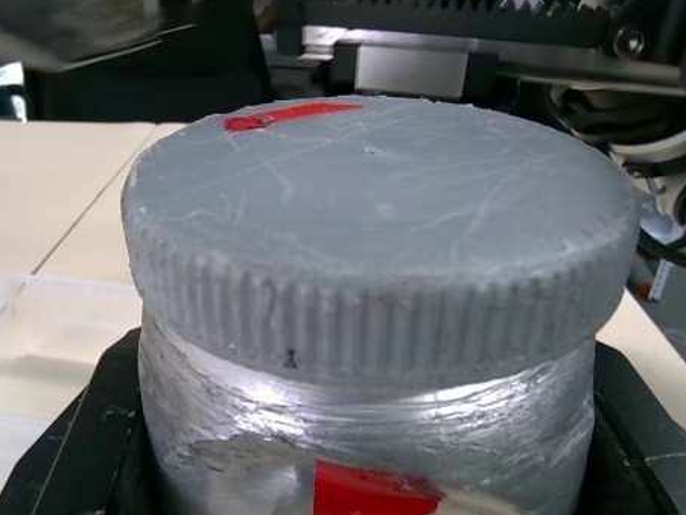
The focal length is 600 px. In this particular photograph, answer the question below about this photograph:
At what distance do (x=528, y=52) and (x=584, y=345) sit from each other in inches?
2.28

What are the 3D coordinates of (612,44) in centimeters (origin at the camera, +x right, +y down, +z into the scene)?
(4.4, -3.5, 10.4)

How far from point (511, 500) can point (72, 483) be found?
0.145 feet

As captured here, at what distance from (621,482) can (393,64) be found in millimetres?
72

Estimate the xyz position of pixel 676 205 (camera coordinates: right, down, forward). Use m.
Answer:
(0.123, -0.019, 0.234)

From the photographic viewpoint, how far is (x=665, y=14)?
0.319 feet

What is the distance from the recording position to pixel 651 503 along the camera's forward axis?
2.38 inches

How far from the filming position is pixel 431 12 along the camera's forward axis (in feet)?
0.337

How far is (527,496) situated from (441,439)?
1.3 centimetres

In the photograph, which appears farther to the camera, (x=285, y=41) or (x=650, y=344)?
(x=650, y=344)

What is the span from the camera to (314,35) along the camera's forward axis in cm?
10.7

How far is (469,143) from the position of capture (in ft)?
0.230

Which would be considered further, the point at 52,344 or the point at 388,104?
the point at 52,344

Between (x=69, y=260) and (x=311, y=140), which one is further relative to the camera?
(x=69, y=260)

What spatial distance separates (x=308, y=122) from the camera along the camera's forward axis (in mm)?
75

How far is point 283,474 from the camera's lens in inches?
2.24

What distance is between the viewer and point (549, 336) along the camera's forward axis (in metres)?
0.054

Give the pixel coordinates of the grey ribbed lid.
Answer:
[379,225]
